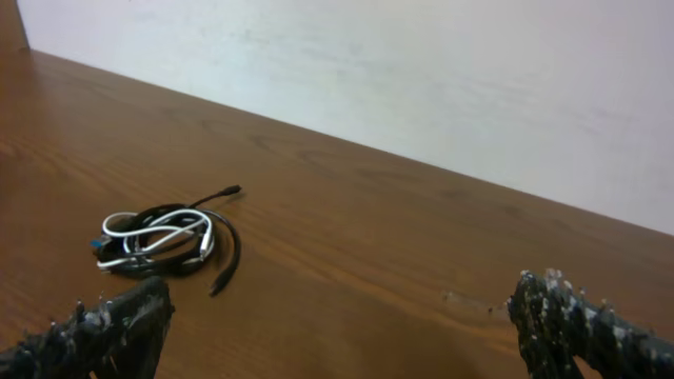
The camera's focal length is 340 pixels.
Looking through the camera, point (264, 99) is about 26.5 inches away.
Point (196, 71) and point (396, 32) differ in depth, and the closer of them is point (396, 32).
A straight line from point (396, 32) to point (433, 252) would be 13.8 inches long.
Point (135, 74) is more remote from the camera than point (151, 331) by 26.8 inches.
